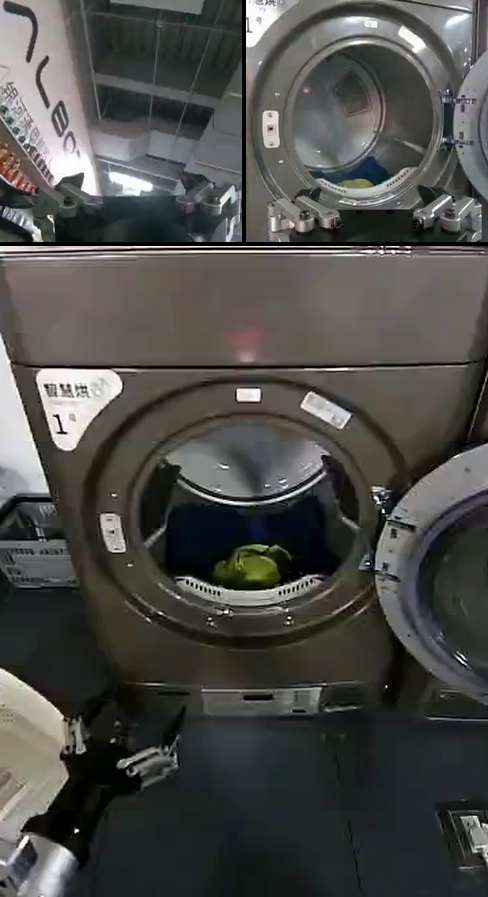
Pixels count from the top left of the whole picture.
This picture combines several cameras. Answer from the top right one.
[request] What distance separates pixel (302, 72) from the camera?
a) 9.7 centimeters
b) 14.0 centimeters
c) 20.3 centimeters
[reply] c
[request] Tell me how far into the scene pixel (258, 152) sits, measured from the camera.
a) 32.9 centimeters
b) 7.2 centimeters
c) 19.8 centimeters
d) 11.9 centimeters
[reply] c
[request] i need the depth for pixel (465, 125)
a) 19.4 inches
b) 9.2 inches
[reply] b
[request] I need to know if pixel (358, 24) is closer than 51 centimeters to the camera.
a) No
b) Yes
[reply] b
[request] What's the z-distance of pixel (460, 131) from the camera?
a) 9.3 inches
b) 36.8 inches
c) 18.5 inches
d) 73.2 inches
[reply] a
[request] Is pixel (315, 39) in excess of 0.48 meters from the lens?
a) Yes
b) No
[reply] b
